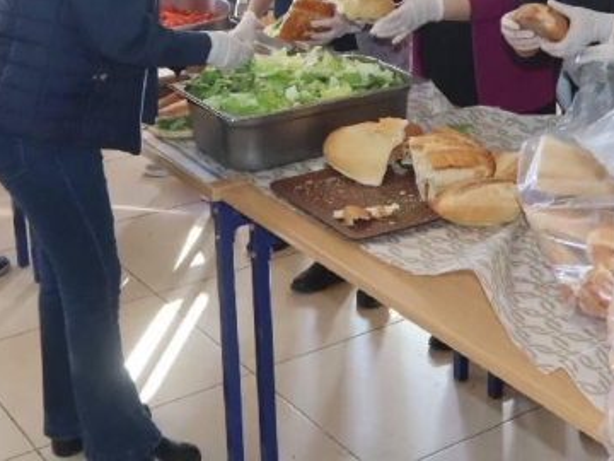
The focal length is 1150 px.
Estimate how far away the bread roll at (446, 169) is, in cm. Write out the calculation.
Edges: (415, 184), (491, 152)
True span: about 13.3 cm
Apparent span = sqrt((491 - 415)^2 + (184 - 152)^2) = 82 px
Depth = focal length * true span / apparent span = 1150 * 13.3 / 82 = 186.5 cm
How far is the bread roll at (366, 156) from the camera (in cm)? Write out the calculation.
Edges: (323, 141), (404, 141)
True span: about 13.9 cm
Apparent span = 404 - 323 = 81 px
Depth = focal length * true span / apparent span = 1150 * 13.9 / 81 = 197.3 cm
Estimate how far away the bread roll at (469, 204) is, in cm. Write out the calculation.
Edges: (430, 208), (518, 198)
True span: about 13.7 cm
Apparent span = sqrt((518 - 430)^2 + (208 - 198)^2) = 89 px
Depth = focal length * true span / apparent span = 1150 * 13.7 / 89 = 177.0 cm
